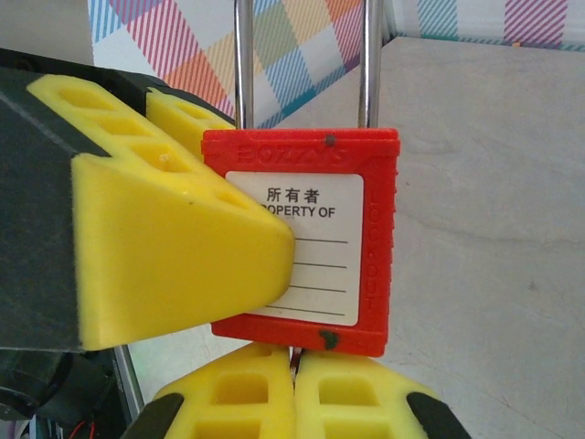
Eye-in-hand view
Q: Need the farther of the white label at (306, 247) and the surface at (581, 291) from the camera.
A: The surface at (581, 291)
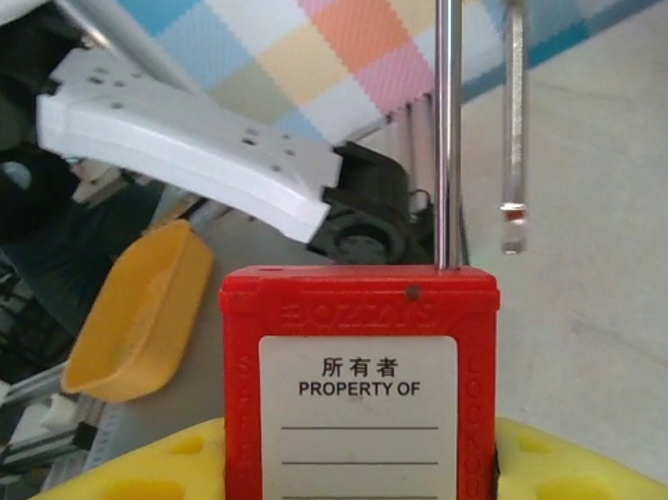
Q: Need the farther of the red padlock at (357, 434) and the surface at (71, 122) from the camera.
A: The surface at (71, 122)
